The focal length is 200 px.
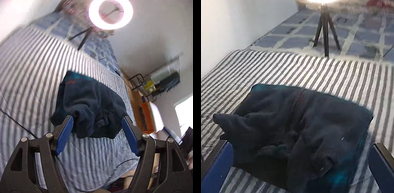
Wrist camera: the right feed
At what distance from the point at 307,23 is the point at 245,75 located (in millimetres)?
553

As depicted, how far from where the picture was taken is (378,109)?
19.47 inches

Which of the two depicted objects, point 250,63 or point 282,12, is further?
point 282,12

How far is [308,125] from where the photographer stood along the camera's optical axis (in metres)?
0.349

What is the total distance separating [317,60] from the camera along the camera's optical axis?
71.3 cm

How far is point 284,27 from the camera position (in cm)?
106.3

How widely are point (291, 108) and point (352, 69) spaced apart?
0.341 meters

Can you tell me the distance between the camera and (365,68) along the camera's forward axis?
64.4cm

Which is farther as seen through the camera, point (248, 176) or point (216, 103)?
point (216, 103)

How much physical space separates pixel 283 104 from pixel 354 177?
209mm

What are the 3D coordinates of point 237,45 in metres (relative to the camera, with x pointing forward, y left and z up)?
(0.901, 0.291, 0.241)

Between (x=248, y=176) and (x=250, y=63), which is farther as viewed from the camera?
(x=250, y=63)

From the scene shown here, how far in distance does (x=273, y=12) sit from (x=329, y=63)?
60.2 centimetres

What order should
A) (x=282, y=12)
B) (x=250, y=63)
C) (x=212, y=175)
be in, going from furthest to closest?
1. (x=282, y=12)
2. (x=250, y=63)
3. (x=212, y=175)

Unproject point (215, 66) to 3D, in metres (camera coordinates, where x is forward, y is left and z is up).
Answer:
(0.783, 0.348, 0.124)

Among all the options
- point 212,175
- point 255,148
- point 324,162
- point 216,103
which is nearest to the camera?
point 212,175

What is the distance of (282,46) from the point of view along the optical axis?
0.857 m

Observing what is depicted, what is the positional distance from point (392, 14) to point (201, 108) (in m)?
1.144

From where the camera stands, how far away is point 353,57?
0.717m

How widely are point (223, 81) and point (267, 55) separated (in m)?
0.214

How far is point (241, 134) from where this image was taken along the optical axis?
0.368 m

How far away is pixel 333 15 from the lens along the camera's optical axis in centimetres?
111.9

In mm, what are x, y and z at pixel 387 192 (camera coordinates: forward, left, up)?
(88, -47, -51)
